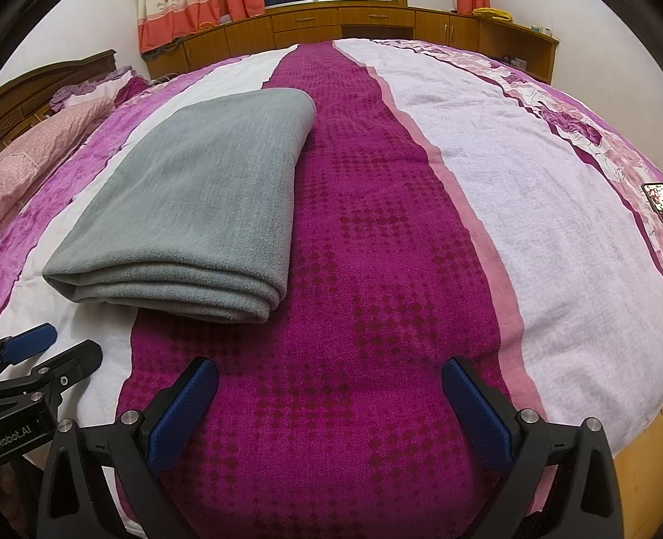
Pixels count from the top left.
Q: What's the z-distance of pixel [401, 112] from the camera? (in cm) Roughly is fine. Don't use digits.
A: Twenty-two centimetres.
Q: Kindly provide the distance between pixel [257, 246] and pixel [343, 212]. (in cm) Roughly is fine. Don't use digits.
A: Six centimetres.
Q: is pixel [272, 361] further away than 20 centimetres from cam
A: Nope.
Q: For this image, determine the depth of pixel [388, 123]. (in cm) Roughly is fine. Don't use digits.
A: Twenty-one centimetres.
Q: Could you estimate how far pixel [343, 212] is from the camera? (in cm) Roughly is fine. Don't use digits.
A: Fourteen centimetres.
